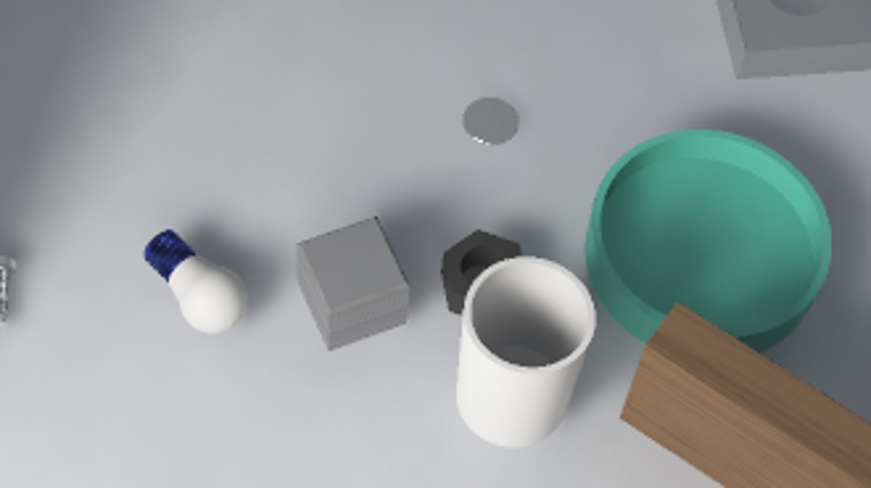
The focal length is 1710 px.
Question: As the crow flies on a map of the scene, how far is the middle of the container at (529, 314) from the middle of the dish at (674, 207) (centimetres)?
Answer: About 10.7 cm

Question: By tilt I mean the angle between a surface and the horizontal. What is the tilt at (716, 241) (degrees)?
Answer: About 0 deg

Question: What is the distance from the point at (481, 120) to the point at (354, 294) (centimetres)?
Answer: About 12.4 cm

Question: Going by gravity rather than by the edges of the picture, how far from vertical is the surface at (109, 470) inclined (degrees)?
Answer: About 90 deg

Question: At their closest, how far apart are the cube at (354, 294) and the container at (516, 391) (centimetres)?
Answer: About 3.0 cm

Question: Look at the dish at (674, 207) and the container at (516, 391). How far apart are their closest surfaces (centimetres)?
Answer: About 3.3 cm

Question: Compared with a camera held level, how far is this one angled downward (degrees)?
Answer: About 60 deg

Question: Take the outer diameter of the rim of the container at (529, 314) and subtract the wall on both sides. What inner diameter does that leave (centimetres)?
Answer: About 4.4 cm

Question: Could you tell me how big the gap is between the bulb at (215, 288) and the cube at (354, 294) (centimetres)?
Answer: About 2.3 cm

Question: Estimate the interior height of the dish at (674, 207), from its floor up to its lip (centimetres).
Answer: About 1.7 cm

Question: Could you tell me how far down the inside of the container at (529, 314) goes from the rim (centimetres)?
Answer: About 6.5 cm

